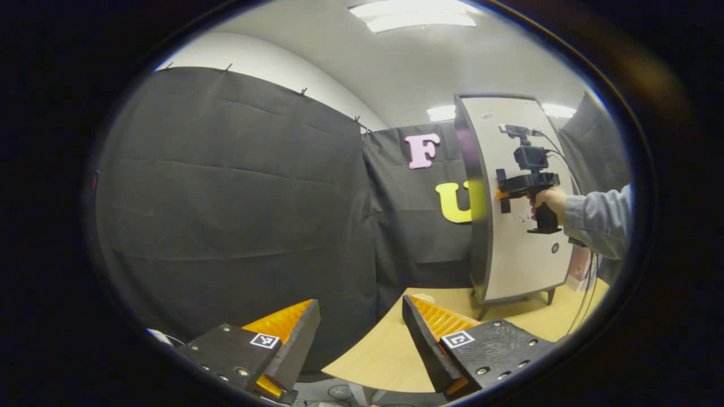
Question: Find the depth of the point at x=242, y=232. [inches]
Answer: 23.0 inches or so.

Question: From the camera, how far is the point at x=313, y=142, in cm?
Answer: 99.2 centimeters.

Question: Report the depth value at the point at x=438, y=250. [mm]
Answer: Roughly 1079 millimeters.

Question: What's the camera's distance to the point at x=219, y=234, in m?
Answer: I'd estimate 0.500 meters.

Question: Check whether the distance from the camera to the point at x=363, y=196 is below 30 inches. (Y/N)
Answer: N

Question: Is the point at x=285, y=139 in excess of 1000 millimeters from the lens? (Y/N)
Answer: N

